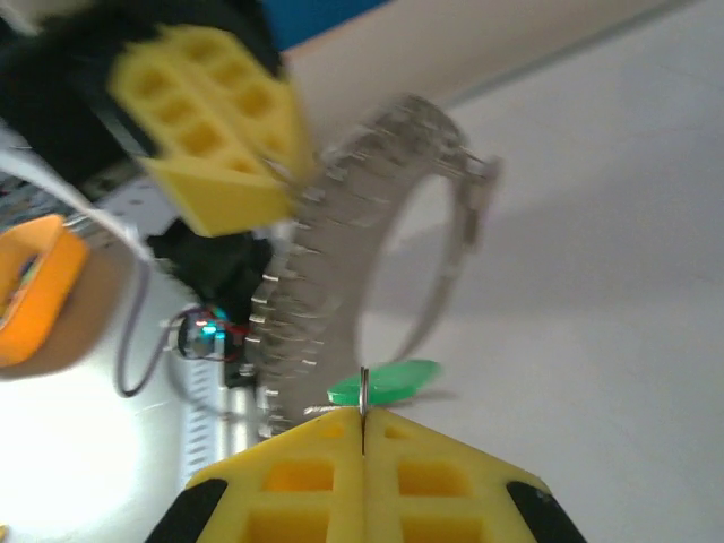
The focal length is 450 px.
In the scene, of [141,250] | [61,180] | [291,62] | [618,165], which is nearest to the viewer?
[61,180]

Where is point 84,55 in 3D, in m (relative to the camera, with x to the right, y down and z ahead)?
(-0.085, -0.067, 0.136)

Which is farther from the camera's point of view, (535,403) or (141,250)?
(141,250)

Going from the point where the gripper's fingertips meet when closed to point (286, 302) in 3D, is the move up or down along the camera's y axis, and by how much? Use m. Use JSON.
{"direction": "up", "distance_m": 0.024}

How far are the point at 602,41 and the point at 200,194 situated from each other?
696 millimetres

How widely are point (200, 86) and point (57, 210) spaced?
875 millimetres

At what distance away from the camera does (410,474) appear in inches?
2.81

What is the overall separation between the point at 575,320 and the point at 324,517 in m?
0.381

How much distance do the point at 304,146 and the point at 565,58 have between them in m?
0.629

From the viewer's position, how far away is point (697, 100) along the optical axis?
488 mm

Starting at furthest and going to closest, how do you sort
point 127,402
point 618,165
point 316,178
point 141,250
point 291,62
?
point 291,62 → point 127,402 → point 618,165 → point 141,250 → point 316,178

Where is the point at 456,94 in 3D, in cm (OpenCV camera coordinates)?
(14.5, -26.5, 66.2)

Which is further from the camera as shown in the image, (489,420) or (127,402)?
(127,402)

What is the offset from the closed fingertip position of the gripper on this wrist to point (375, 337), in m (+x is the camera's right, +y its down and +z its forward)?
(0.014, 0.033, 0.352)

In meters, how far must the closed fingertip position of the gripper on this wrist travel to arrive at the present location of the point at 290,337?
0.062

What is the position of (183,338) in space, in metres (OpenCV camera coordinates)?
(-0.212, 0.081, 0.534)

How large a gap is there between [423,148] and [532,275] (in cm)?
33.2

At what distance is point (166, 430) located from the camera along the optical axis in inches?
18.26

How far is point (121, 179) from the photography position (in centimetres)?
17.8

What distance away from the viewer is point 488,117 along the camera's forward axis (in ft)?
1.942

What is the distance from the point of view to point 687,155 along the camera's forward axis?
449 mm

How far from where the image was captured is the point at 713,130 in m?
0.457

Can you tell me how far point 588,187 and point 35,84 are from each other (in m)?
0.478

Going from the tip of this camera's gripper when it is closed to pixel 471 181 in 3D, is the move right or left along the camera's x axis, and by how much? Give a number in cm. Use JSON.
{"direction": "right", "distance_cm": 3.7}

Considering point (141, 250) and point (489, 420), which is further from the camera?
point (141, 250)

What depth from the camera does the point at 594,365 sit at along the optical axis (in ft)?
1.177

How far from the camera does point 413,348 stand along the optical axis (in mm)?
412
